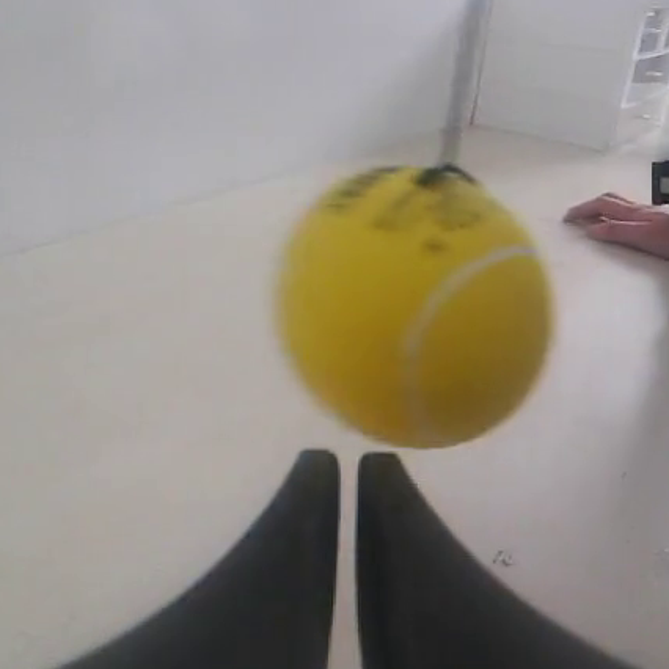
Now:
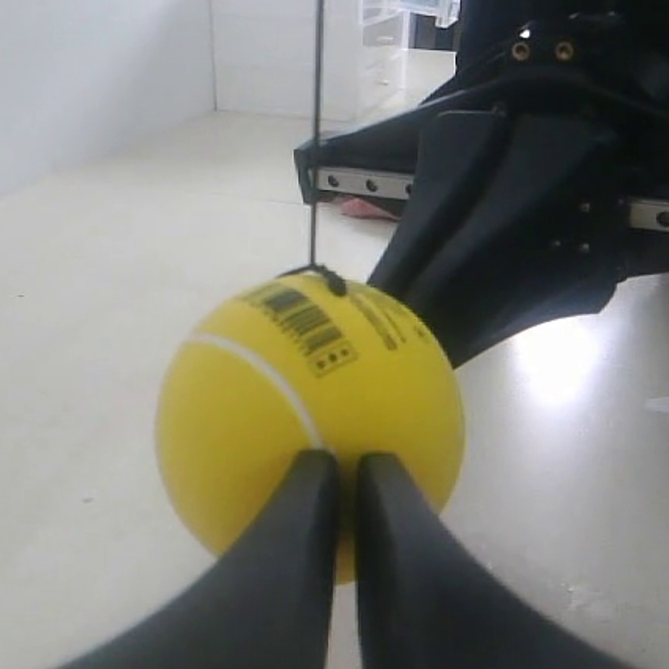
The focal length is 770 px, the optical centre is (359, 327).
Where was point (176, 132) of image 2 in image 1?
[434, 140]
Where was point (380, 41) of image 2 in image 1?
[649, 76]
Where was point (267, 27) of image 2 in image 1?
[538, 51]
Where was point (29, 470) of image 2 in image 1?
[297, 397]
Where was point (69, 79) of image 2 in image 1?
[357, 80]
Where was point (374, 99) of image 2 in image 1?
[630, 132]
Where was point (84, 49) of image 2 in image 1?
[373, 55]
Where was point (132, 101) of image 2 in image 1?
[403, 106]
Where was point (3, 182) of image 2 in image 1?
[287, 163]
